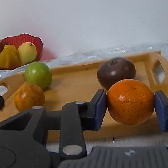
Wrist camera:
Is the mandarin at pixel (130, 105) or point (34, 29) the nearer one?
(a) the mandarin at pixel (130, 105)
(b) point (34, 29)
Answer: (a)
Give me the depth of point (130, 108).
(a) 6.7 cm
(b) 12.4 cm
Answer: (b)
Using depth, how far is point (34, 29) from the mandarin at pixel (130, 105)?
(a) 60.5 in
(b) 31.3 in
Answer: (b)
